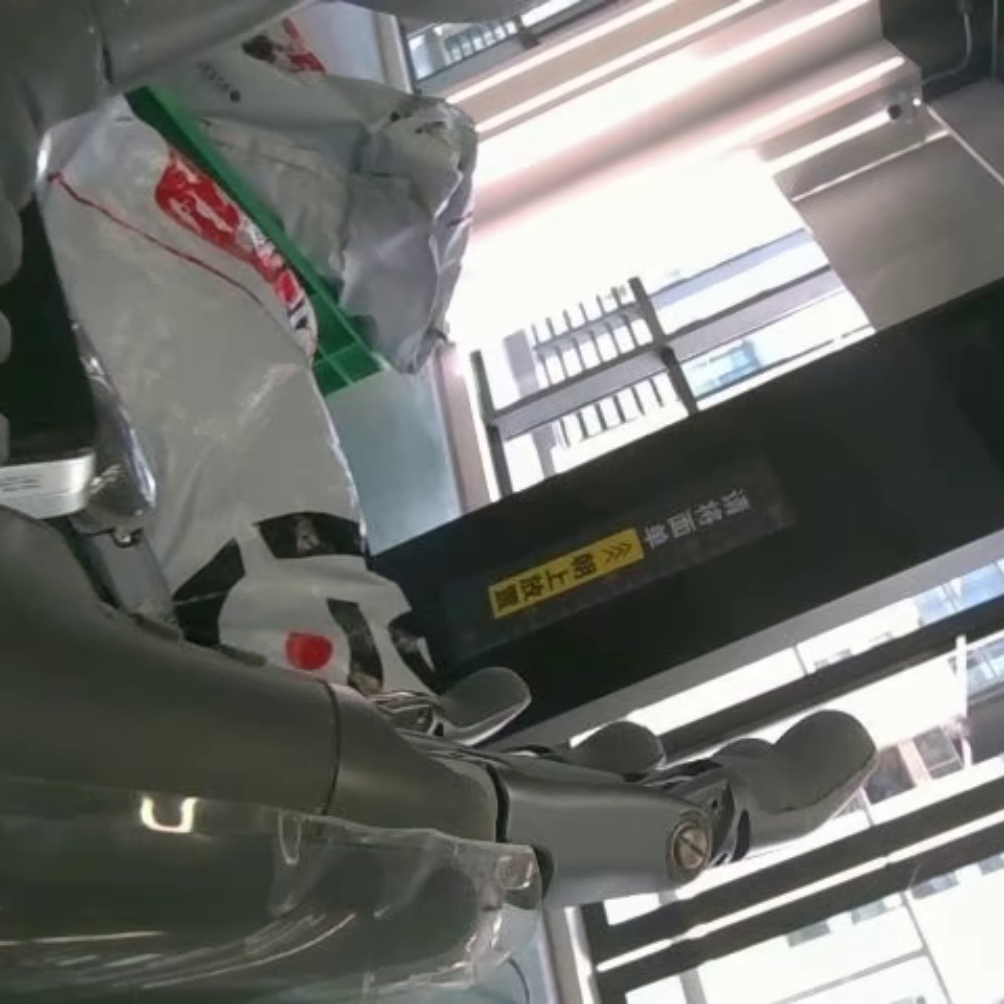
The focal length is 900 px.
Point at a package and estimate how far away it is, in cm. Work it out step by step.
Position in the image: (350, 151)
Endpoints: (285, 228), (441, 101)
Size in pixels = √((441 − 285)² + (228 − 101)²) = 201 px
Actual size ≈ 12.6 cm
Distance = focal length × actual size ÷ size in pixels = 900 × 12.6 ÷ 201 = 56.4 cm
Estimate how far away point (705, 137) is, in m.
3.972
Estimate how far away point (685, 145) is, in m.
3.980
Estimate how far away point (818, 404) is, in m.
0.512
